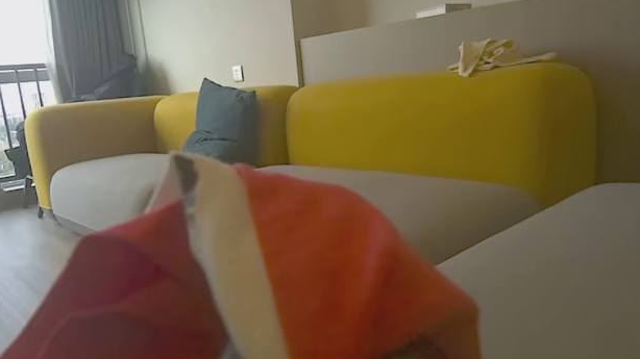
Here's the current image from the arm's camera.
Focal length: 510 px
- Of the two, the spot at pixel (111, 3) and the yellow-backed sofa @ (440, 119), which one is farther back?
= spot at pixel (111, 3)
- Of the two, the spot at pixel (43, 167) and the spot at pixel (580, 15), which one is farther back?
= spot at pixel (43, 167)
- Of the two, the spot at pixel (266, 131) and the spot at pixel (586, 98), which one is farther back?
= spot at pixel (266, 131)
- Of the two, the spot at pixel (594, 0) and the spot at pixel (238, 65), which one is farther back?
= spot at pixel (238, 65)
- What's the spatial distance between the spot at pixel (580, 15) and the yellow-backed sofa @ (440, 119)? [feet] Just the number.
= 1.6
